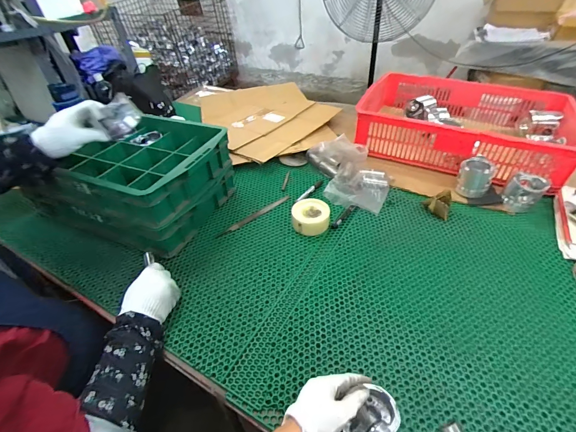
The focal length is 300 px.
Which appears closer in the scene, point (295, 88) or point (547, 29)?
point (295, 88)

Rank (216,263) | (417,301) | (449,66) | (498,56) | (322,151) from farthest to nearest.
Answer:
1. (449,66)
2. (498,56)
3. (322,151)
4. (216,263)
5. (417,301)

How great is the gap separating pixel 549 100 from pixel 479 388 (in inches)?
39.14

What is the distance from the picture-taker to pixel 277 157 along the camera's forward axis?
1.026 meters

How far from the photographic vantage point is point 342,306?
612 mm

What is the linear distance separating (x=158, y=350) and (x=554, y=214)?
0.981 m

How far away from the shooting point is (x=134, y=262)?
0.729m

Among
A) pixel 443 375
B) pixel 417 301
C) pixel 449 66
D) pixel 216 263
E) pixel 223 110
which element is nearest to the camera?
pixel 443 375

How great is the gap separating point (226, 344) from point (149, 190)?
0.333m

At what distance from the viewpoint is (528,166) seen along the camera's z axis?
32.52 inches

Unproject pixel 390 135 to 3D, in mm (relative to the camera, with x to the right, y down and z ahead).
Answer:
(320, -252, 945)

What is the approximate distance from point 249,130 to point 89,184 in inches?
23.81

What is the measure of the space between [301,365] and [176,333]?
245mm

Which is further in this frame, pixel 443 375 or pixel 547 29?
pixel 547 29

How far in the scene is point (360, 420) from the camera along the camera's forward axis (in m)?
0.449

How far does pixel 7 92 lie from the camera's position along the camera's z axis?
1403mm

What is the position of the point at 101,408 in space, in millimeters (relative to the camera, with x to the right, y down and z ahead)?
(-270, 279, 440)

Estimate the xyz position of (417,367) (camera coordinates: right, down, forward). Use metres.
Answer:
(0.221, 0.258, 0.518)

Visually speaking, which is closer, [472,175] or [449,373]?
[449,373]

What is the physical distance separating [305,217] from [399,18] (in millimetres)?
1675

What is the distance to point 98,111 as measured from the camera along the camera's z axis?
0.628 meters

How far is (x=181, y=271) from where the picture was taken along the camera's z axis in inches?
27.74

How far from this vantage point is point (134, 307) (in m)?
0.571
